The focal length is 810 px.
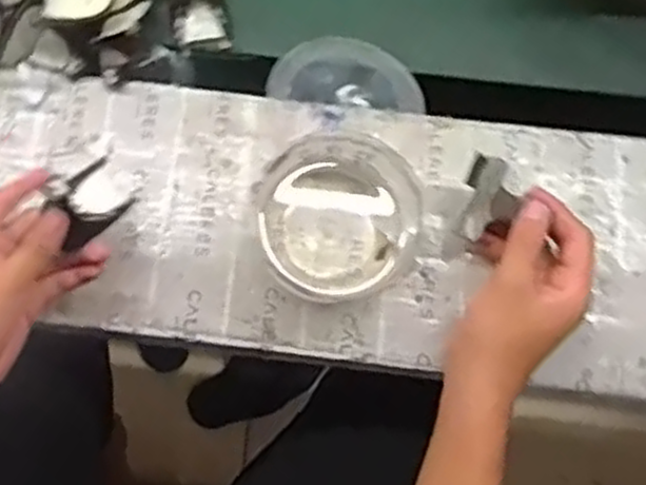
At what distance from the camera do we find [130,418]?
4.572 feet

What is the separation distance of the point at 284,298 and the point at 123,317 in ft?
0.39

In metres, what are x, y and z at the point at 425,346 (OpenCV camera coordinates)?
(0.070, 0.075, 0.609)

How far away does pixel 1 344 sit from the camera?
1.628 feet

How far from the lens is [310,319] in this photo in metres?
0.60

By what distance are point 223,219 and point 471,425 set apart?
22.3cm

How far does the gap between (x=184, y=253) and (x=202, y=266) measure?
0.02 metres

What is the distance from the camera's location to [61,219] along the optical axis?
1.686 ft

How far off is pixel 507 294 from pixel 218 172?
22.4 cm

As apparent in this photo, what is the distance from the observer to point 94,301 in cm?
58.1

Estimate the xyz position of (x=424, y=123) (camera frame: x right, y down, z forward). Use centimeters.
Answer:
(7.5, -9.3, 64.9)

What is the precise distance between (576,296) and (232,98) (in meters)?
0.29

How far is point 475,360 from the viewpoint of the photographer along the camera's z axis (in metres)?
0.56

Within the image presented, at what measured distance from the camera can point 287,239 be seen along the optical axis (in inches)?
23.52

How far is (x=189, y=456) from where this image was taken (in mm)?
1380

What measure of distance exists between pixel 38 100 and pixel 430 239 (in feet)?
1.06

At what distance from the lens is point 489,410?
0.55 metres

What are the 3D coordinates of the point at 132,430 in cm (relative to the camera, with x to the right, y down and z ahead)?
(-33.8, 33.1, 139.5)
